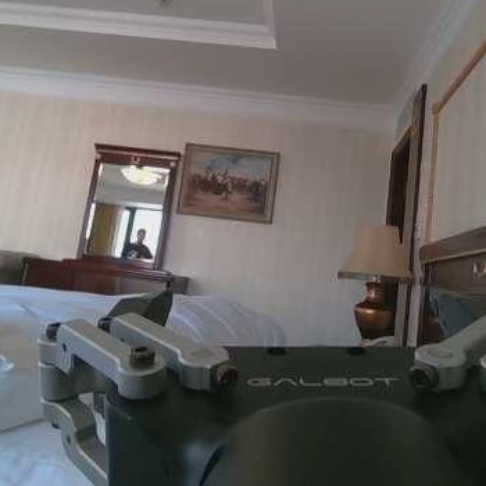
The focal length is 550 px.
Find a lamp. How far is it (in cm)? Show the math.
Pixel: (376, 261)
Opposite edges: (361, 233), (393, 321)
Size in pixels = sqrt((393 - 361)**2 + (321 - 233)**2) = 94 px
Actual size ~ 52.4 cm
Distance = focal length * actual size / size in pixels = 550 * 52.4 / 94 = 306.6 cm
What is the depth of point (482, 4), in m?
2.33
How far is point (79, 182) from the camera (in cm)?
458.7
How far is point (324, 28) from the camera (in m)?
3.36
